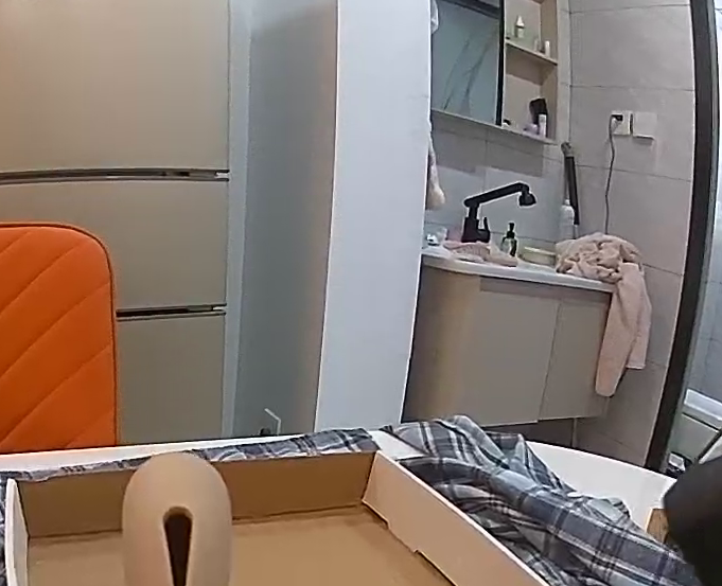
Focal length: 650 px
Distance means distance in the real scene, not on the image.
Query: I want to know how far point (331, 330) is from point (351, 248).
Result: 0.18 meters
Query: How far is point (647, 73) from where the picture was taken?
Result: 2.03 meters
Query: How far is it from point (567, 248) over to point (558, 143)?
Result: 0.50 meters
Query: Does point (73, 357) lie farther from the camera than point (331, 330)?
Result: no
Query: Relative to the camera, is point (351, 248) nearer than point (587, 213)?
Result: yes
